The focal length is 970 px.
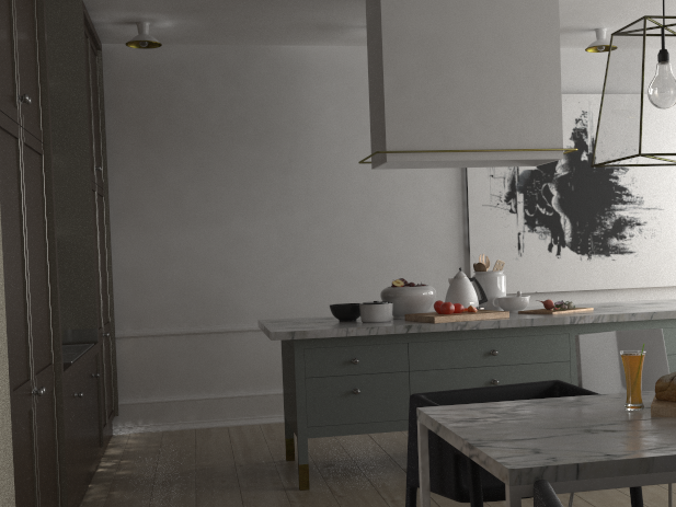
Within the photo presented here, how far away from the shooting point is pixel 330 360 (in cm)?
435

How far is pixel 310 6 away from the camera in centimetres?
524

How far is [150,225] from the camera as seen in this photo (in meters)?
6.07

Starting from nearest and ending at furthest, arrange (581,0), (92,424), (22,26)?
1. (22,26)
2. (92,424)
3. (581,0)

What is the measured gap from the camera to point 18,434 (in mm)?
2885

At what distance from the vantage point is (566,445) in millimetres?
2229

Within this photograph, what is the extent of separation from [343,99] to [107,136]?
1.47 metres

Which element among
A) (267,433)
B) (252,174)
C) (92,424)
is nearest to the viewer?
(92,424)

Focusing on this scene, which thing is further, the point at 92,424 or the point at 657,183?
the point at 657,183

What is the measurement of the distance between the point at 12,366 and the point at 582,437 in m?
1.62

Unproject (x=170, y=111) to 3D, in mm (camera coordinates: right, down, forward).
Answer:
(-1025, -873, 6095)

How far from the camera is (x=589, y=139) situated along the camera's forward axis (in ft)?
21.1

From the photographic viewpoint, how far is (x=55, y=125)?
4975 mm

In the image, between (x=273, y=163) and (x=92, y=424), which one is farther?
(x=273, y=163)

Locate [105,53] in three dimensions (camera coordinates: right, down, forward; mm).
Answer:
(-1399, -1211, 6043)

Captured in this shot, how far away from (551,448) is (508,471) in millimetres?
228

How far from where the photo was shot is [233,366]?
614 cm

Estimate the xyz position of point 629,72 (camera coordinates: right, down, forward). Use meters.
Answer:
(0.76, -0.47, 2.51)

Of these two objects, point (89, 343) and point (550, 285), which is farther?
point (550, 285)

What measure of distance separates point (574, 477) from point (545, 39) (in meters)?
3.19

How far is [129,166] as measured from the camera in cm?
606

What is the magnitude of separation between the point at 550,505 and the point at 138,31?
442 centimetres

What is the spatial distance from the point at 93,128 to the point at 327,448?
86.0 inches
